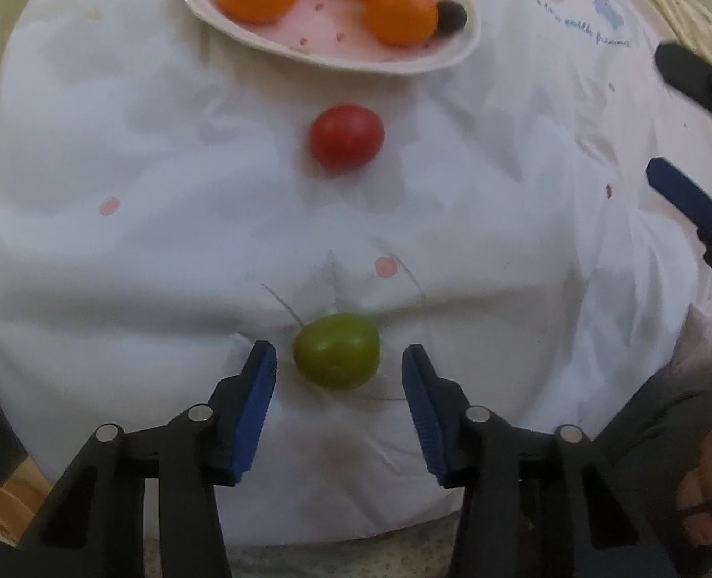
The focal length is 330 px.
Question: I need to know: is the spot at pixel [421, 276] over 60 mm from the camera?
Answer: yep

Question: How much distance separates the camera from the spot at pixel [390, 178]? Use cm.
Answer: around 15 cm

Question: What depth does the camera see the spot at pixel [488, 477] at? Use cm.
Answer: around 6 cm

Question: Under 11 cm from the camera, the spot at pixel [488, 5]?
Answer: nope

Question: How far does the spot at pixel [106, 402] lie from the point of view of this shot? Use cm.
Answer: around 10 cm

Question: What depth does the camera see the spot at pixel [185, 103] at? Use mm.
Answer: around 122 mm

